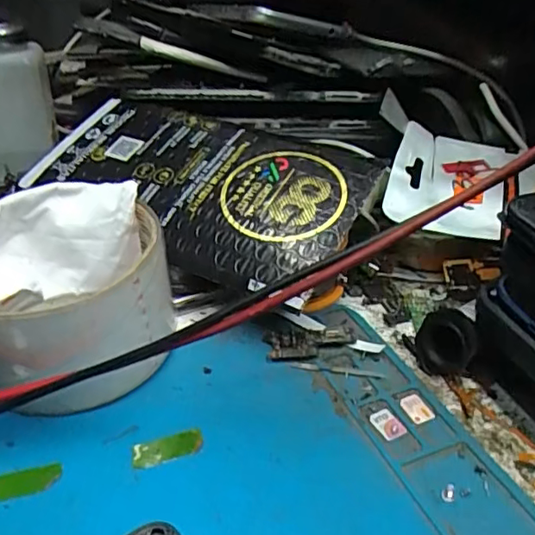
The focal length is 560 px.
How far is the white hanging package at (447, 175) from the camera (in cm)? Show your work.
Edge pixels: (391, 168), (503, 199)
Actual span: about 5.6 cm
Apparent span = sqrt((503 - 391)^2 + (199 - 168)^2) = 116 px
Distance = focal length * actual span / apparent span = 560 * 5.6 / 116 = 27.0 cm
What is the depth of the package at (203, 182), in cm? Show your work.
Edge pixels: (30, 170), (348, 240)
Actual span: about 15.9 cm
Apparent span = sqrt((348 - 30)^2 + (240 - 170)^2) = 326 px
Distance = focal length * actual span / apparent span = 560 * 15.9 / 326 = 27.3 cm
